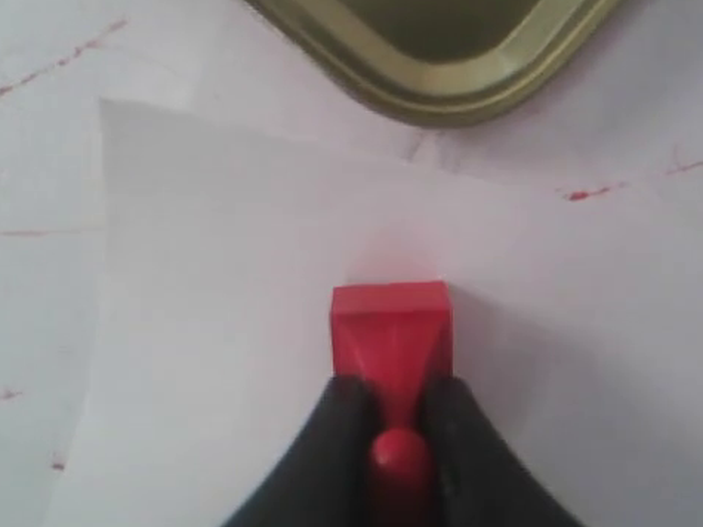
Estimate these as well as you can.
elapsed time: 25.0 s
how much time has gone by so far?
25.0 seconds have gone by.

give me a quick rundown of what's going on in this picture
a red object with a flat rectangular end sits between dark gripper fingers, above a sheet of white paper. the pale surface around it has reddish streaks and spots, and part of a metal container with rounded corners shows at the top.

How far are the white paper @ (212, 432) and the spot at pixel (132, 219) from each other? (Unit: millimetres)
48mm

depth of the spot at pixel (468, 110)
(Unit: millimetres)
136mm

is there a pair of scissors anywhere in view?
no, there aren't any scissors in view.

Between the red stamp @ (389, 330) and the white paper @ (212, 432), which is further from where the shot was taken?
the white paper

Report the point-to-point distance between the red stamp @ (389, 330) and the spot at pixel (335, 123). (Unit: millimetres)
48mm

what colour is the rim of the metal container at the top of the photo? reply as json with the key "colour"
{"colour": "gold"}

